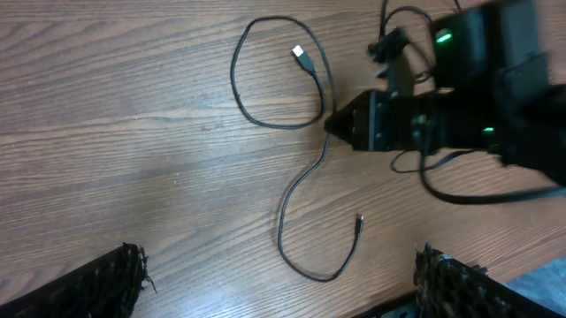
[request] Before grasping the silvery plug at 302,58, what lateral and vertical alignment move is needed in centimetres? Use a full sentence.
[reply] Aligning the claw with the silvery plug at 302,58 in the gripper frame takes 2.6 cm to the right and 1.9 cm up.
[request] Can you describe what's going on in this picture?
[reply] A thin black cable with a USB plug lies in a loose loop and curve across a brown wood-grain surface. A blurry black device with more dark cables around it fills the upper right. Two dark gripper fingers show along the bottom edge, and there is a patch of blue in the lower right corner.
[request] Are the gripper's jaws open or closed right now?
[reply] The gripper is open, with its two dark fingers wide apart.
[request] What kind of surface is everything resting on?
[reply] A brown wood-grain surface
[request] Tool tip moves 90 cm along its heading. Still short of the silvery plug at 302,58 afterwards? Yes or no?
[reply] no
